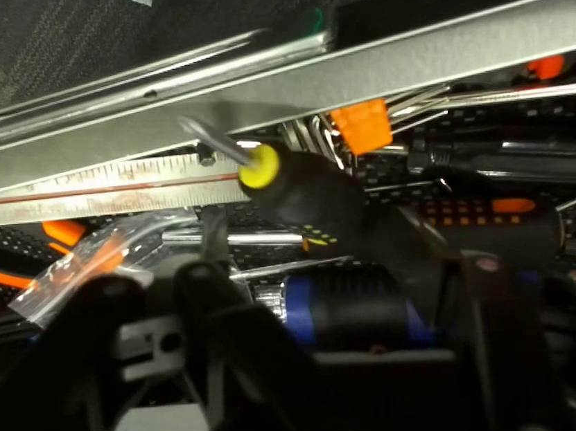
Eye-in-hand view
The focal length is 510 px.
Question: The spot at [534, 410] and the spot at [125, 337]: which one is nearer to the camera?
Answer: spot at [534, 410]

Question: What depth would a depth sensor at the camera report for the spot at [547, 430] (millimeters)? Leave out the unit.
Answer: 74

Question: From this vantage point, how far off is the spot at [534, 410] (millimeters)? Leave out the unit.
Answer: 77

Question: Tell me the distance between the camera and the spot at [545, 425]. Answer in millimeters. Leave out the unit.
Answer: 74

